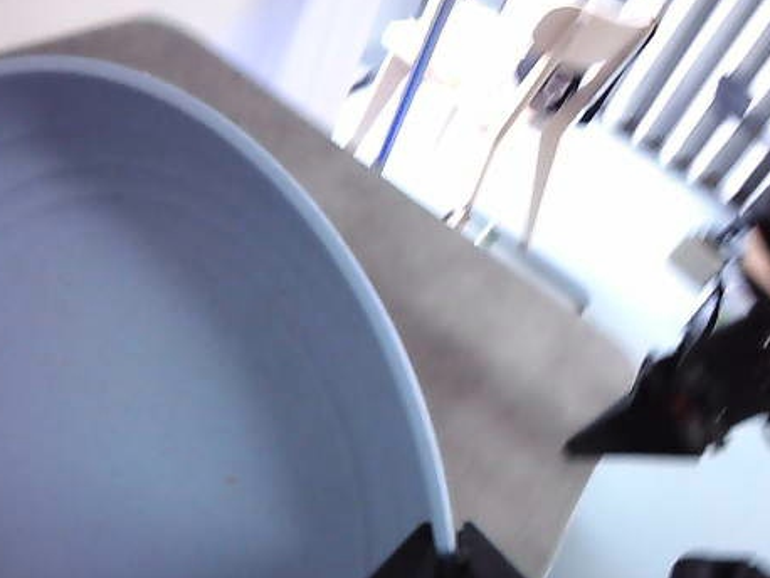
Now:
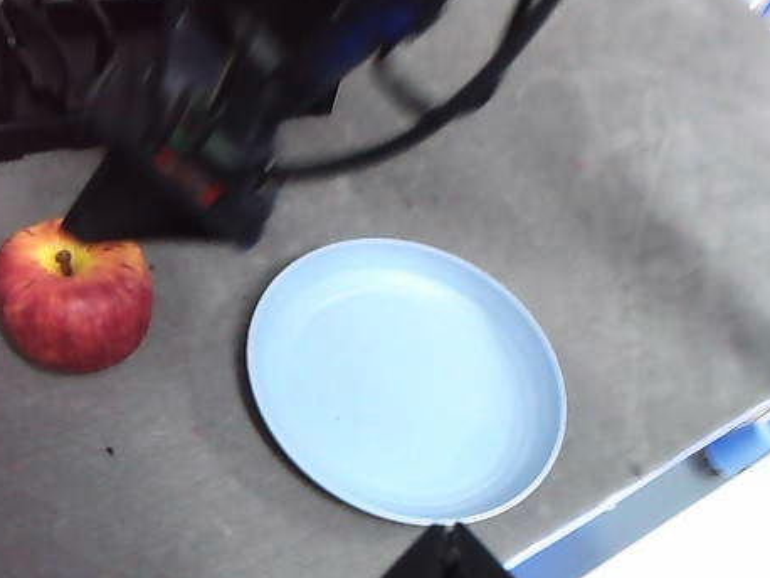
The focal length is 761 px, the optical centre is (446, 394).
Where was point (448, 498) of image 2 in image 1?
out of view
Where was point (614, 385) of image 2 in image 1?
out of view
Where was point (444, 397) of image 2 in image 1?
out of view
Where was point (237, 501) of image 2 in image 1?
out of view
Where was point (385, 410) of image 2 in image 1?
out of view
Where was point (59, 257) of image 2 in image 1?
out of view
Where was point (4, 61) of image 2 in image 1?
out of view
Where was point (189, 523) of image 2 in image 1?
out of view
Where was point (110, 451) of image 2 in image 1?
out of view
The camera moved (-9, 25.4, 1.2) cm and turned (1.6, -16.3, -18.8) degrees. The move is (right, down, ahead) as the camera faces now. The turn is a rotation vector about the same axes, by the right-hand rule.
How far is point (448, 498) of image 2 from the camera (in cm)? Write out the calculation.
In image 1: out of view, so can't triangulate
Depth by eye ≈ 43.4 cm
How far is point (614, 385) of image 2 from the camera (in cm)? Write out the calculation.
In image 1: out of view, so can't triangulate
Depth by eye ≈ 53.4 cm
